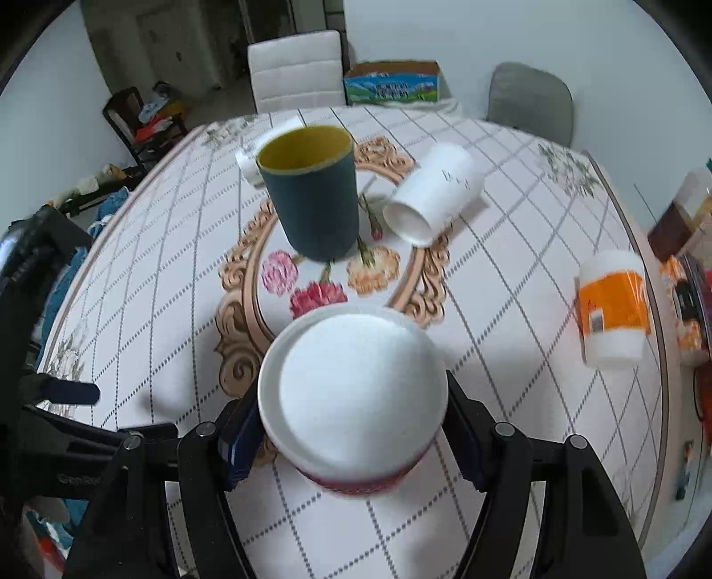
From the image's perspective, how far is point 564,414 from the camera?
0.569 ft

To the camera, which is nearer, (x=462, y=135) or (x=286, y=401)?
(x=286, y=401)

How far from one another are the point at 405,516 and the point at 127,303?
37.9 cm

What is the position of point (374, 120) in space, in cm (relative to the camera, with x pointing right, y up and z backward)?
(3.7, 31.9, -41.0)

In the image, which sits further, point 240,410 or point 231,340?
point 231,340

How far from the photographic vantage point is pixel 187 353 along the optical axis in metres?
0.23

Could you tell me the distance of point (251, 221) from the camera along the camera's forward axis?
0.30m

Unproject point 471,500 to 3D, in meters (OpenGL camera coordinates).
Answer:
(0.090, -0.153, -0.155)

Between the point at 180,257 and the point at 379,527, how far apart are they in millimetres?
348

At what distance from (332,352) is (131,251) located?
0.40 m

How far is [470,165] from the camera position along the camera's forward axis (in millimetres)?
230

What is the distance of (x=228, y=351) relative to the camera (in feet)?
0.74

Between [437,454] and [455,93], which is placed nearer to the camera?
[437,454]

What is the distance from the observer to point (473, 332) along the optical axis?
22.0 centimetres

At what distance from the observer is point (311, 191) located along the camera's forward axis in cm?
17.9

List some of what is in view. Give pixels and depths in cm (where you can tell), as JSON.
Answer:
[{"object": "orange label", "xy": [612, 310]}, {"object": "cardboard box", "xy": [392, 83], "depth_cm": 78.4}, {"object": "white chair", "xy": [296, 69], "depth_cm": 72.1}, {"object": "white paper cup", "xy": [434, 194], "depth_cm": 22.5}, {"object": "red paper cup", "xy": [356, 401], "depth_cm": 8.6}, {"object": "grey chair", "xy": [530, 98], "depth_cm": 68.3}]

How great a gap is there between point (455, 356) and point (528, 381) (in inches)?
2.86

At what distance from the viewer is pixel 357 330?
101 millimetres
